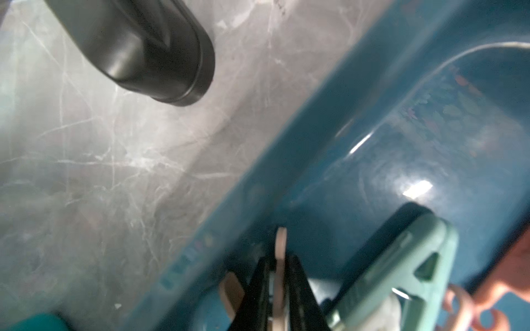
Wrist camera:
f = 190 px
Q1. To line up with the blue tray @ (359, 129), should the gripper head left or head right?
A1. Right

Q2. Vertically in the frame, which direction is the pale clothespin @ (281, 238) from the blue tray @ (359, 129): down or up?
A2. Down

